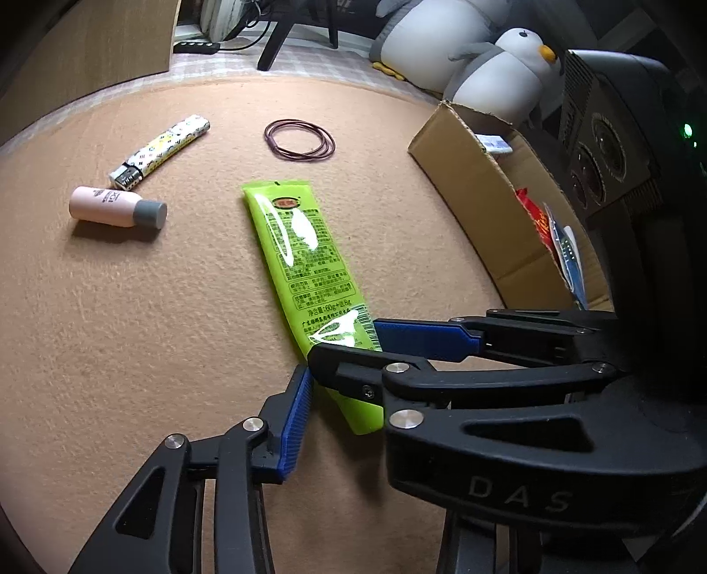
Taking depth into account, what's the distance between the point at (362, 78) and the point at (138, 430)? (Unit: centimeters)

~42 centimetres

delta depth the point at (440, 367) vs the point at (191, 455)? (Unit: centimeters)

~10 centimetres

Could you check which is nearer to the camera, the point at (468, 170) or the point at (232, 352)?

the point at (232, 352)

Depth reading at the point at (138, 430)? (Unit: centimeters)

~9 centimetres

